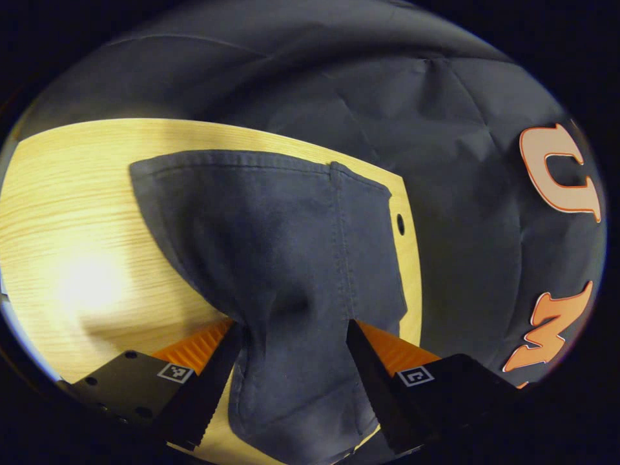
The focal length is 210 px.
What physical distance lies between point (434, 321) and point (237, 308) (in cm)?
65.8

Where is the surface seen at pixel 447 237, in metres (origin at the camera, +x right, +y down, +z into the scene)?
(0.406, 0.014, 0.509)

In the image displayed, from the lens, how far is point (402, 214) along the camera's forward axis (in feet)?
1.622

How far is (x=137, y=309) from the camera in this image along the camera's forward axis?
9.5cm

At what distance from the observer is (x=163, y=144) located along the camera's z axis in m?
0.124

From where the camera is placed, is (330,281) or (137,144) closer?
(137,144)

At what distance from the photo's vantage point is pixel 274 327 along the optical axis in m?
0.166

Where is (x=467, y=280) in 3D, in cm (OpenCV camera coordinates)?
(46.1, 15.3, 45.4)

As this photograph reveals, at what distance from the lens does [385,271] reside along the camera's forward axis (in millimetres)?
341

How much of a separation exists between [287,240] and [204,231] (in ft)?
0.255

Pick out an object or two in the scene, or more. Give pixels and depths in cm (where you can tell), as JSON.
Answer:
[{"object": "light wooden table", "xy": [77, 212]}, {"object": "dark blue jeans", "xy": [272, 245], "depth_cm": 17.7}]

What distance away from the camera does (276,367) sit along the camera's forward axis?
0.503 ft

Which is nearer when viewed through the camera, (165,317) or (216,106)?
(165,317)

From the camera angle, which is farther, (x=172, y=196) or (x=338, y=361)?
(x=338, y=361)

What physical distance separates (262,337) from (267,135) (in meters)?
0.235

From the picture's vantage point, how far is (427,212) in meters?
0.543

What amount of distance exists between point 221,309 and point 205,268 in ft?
0.128

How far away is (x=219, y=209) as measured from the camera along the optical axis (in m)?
0.150
